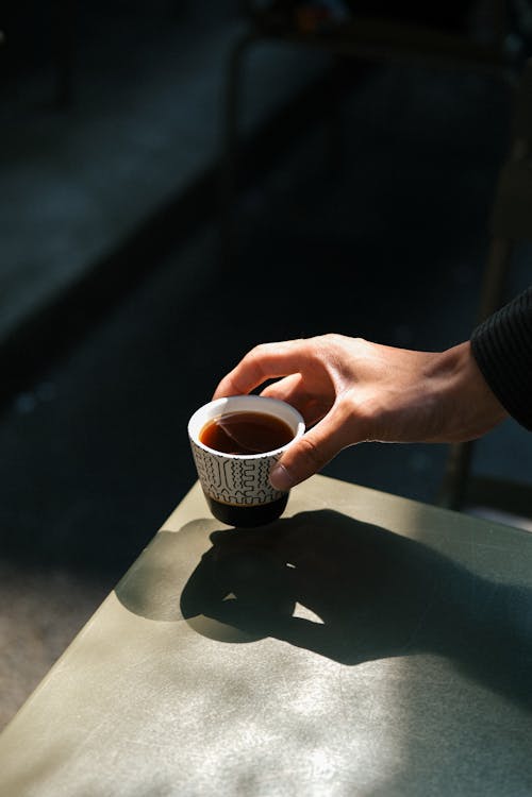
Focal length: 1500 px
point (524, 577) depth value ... 87.4 centimeters
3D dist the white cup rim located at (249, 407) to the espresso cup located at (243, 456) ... 7.1 centimeters
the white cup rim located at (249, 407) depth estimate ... 93.0 centimeters
